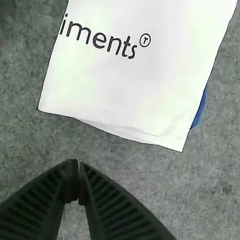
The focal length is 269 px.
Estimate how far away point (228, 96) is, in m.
0.308
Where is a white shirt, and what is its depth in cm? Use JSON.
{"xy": [139, 71], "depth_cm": 24.4}
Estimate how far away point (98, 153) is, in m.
0.278
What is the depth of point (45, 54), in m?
0.256
